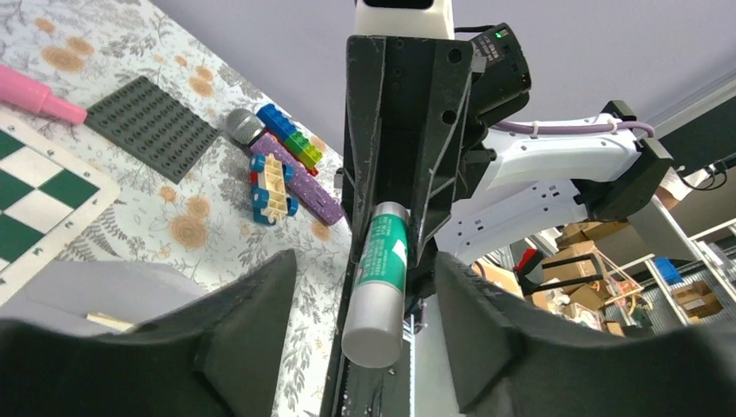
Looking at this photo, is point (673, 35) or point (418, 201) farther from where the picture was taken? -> My answer is point (673, 35).
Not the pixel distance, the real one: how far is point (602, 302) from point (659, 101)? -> They're about 3113 mm apart.
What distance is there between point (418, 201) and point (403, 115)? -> Roughly 70 mm.
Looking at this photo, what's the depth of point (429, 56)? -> About 206 mm.
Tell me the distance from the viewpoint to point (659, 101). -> I'd say 742 mm.
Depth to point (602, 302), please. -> I'd estimate 3279 mm.
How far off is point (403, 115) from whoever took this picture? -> Looks like 222 mm.
